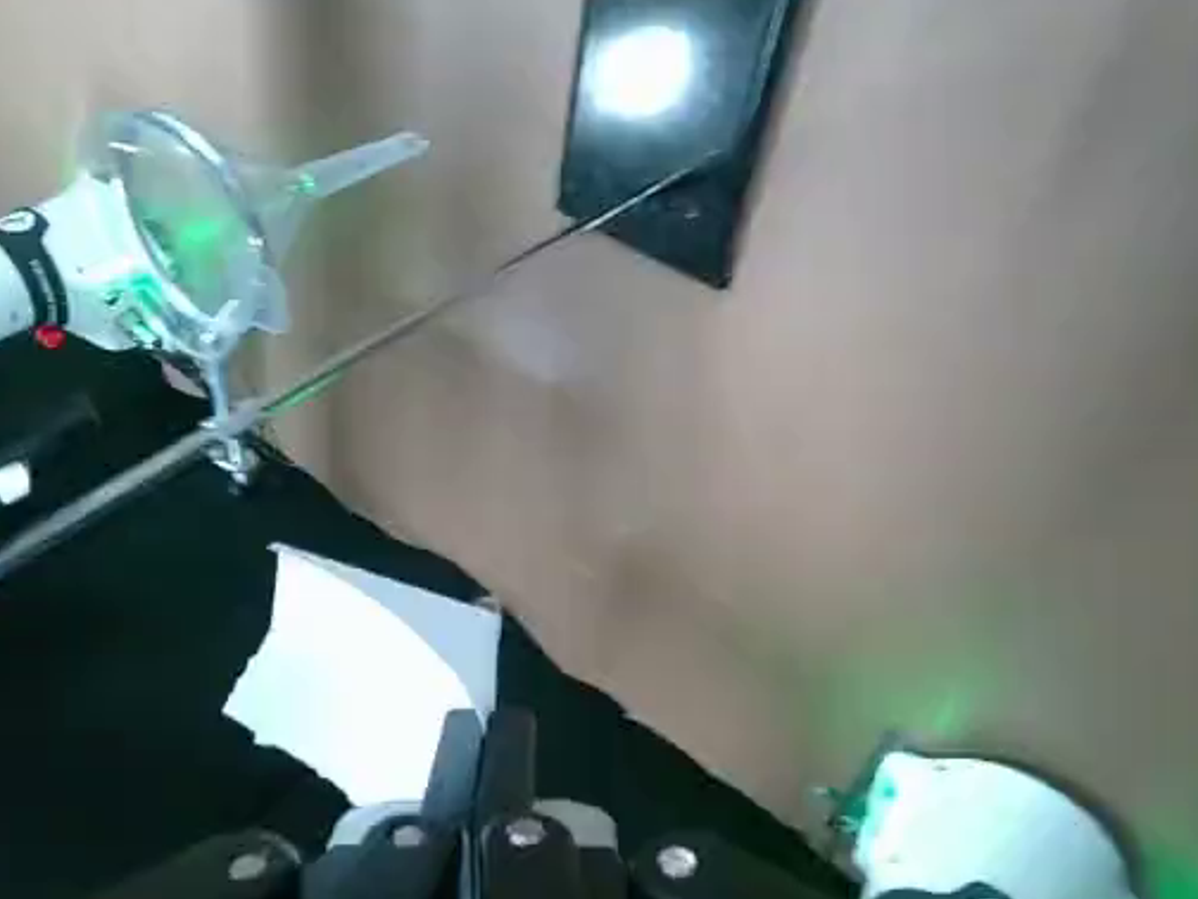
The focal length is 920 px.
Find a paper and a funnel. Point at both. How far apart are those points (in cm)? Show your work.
Paper: at (364, 662), depth: about 17.4 cm
Funnel: at (186, 236), depth: about 32.7 cm
Gap in the image plane: about 14.7 cm
Depth gap = 32.7 - 17.4 = 15.3 cm
Distance = sqrt(gap in the image plane^2 + depth gap^2) = sqrt(14.7^2 + 15.3^2) = 21.2 cm
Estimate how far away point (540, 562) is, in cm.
87.1
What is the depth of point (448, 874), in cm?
10.5
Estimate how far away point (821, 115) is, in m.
0.49
